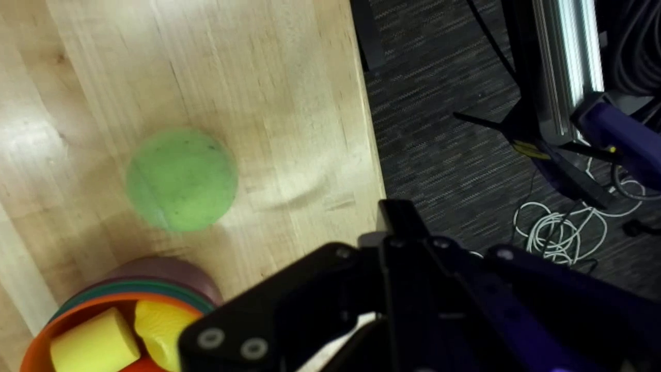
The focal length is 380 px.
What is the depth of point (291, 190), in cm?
28.2
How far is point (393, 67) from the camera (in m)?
1.25
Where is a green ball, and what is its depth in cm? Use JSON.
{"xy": [182, 177], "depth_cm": 25.0}
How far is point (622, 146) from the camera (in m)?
0.26
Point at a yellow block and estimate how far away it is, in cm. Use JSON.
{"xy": [95, 347], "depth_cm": 22.8}
